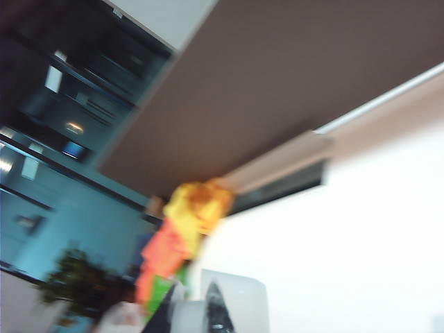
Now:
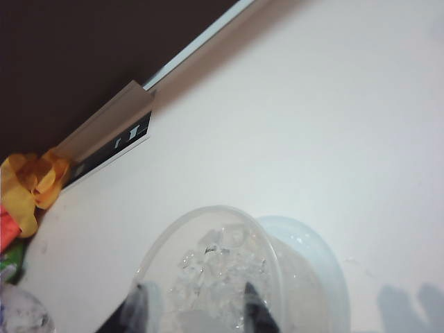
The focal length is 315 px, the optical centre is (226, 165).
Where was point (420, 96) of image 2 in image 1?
out of view
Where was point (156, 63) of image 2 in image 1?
[336, 112]
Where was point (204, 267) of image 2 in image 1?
out of view
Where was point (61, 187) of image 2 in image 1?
[220, 216]
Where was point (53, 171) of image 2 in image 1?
[214, 199]
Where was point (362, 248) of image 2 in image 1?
out of view
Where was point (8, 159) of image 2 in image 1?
[182, 188]
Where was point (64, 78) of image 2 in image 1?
[243, 124]
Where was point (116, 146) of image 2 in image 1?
[283, 189]
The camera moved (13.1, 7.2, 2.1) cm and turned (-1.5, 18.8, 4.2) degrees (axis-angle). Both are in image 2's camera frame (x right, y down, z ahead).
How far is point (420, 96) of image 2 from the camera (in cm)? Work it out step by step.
Match in image 1: out of view, so can't triangulate
Depth ≈ 24.8 cm
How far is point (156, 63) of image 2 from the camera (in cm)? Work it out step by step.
Match in image 1: (336, 112)
Lens distortion: small
Corrected for the turn = (336, 112) rotated by (1.5, -18.8, -4.2) degrees = (225, 103)
Parallax in x = 225 - 156 = 69 px
Pixels from centre = 225 - 226 = -1 px
Depth = (focal length · move right - pixels from centre · move ahead) / parallax = (315 · 13.1 - (-1) · 2.1) / 69 = (4126.5 - (-2.1)) / 69 = 4128.6 / 69 = 59.8 cm
